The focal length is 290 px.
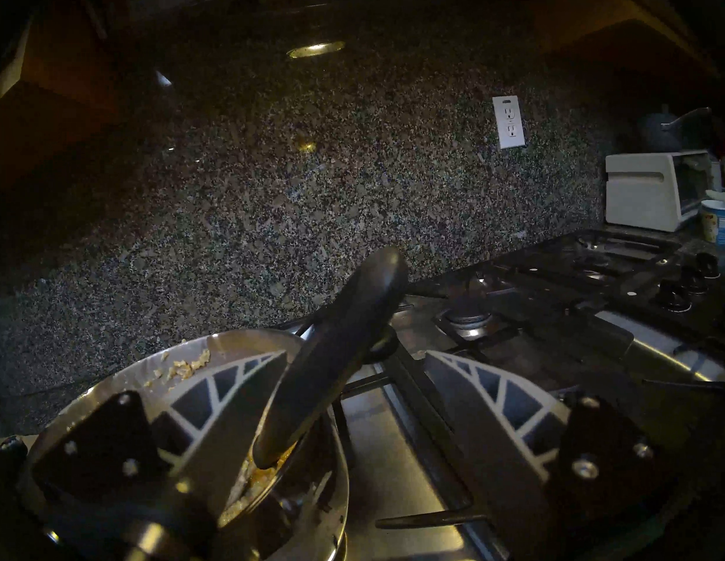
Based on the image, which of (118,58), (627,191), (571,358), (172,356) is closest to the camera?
(172,356)

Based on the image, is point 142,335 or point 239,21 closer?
point 239,21

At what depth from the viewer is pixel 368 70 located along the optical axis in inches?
19.40

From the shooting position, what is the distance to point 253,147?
1.587 feet

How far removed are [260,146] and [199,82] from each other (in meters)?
0.16

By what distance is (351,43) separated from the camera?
47.3 cm

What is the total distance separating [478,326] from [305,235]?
1.139 ft

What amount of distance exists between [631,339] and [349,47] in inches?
24.42

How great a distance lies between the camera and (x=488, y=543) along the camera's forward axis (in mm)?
139

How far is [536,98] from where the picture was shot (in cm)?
58.1

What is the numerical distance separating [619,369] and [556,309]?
0.14 meters

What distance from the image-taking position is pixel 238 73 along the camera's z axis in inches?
17.49

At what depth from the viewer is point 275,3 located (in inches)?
16.06

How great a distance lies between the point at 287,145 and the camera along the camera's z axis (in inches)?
19.55

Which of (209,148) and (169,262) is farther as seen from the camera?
(169,262)

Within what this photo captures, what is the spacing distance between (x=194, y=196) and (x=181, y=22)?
12.58 inches

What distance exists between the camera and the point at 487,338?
1.080ft

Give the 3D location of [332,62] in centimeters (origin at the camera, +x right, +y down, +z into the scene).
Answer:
(-5.3, -40.0, 47.5)

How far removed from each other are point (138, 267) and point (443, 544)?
2.002 ft

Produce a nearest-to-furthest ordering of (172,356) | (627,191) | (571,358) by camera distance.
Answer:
(172,356)
(571,358)
(627,191)

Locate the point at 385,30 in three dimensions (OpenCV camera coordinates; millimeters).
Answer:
(47, -479, 478)

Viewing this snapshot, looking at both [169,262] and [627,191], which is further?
[627,191]

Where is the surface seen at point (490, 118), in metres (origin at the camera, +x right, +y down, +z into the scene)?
(0.275, -0.347, 0.570)
